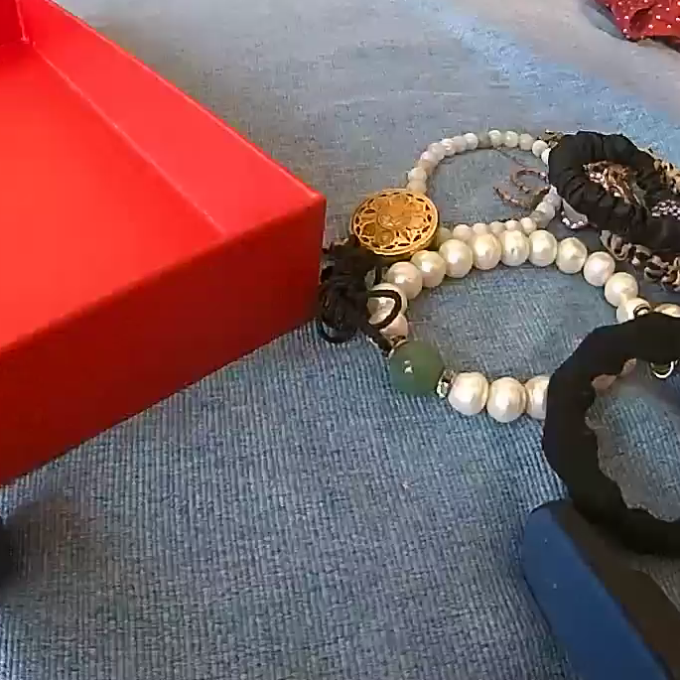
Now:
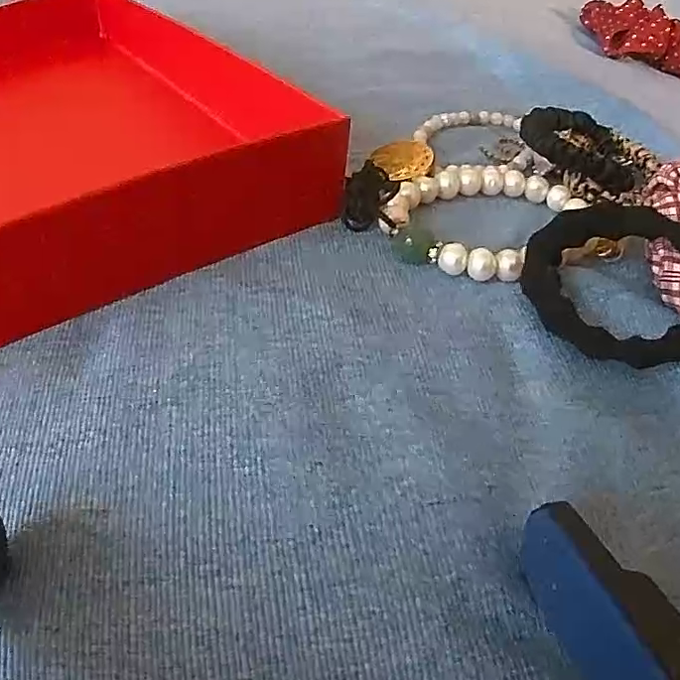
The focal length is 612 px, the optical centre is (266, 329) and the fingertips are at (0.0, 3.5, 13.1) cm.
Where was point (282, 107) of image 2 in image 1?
[240, 175]
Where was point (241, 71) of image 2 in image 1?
[188, 117]
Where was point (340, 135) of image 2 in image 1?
[315, 221]
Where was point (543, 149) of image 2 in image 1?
[576, 199]
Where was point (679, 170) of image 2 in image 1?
out of view
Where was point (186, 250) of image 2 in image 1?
[133, 386]
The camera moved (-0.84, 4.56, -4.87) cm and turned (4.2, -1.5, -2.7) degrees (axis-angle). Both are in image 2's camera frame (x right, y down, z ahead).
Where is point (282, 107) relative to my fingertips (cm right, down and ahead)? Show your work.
In image 1: (240, 175)
Lens distortion: small
Without the rotation = (240, 175) rotated by (-4.2, 1.5, 2.7) degrees = (262, 221)
Parallax in y = 221 − 107 = 114 px
Pixels from centre = 221 − 329 = -108 px
Depth = (focal length × move down − pixels from centre × move ahead) ÷ parallax = (612 × 4.56 − (-108) × (-4.87)) ÷ 114 = (2790.72 − 525.96) ÷ 114 = 2264.76 ÷ 114 = 19.9 cm
Right of the camera ≈ 0.5 cm
Down from the camera ≈ -7.5 cm
Offset = (right, down, depth) − fingertips = (0.5, -7.5, 19.9) − (0.0, 3.5, 13.1) = (0.5, -11.0, 6.8) cm
Is that point where the fingertips would close? no
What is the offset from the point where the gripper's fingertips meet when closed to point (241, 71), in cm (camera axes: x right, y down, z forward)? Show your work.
In image 1: (188, 117)
Lens distortion: too large to triangulate
Depth ≈ 21.3 cm
Right of the camera ≈ -0.9 cm
Down from the camera ≈ -9.6 cm
Offset = (right, down, depth) − fingertips = (-0.9, -9.6, 21.3) − (0.0, 3.5, 13.1) = (-0.9, -13.1, 8.2) cm
Is that point where the fingertips would close? no
